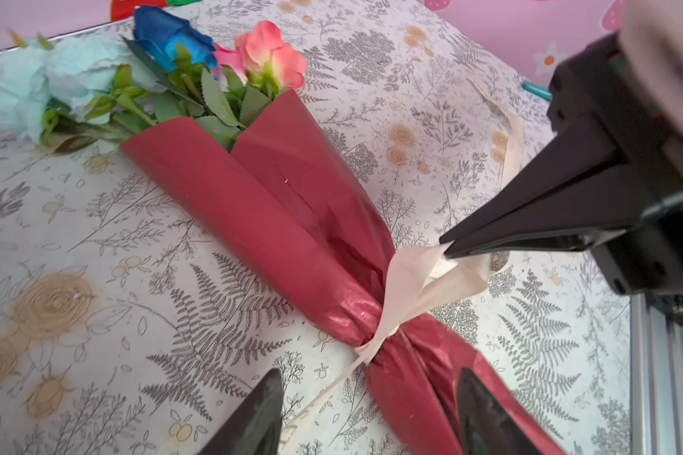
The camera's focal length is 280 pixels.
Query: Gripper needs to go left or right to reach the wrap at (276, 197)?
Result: Left, that's it.
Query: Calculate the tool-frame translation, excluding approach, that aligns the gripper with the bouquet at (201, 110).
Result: It's 6.1 in to the left and 2.2 in up in the gripper's frame.
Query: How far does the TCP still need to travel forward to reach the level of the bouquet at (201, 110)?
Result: Still 8.5 in.
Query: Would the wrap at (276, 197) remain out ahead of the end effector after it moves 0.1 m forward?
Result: Yes
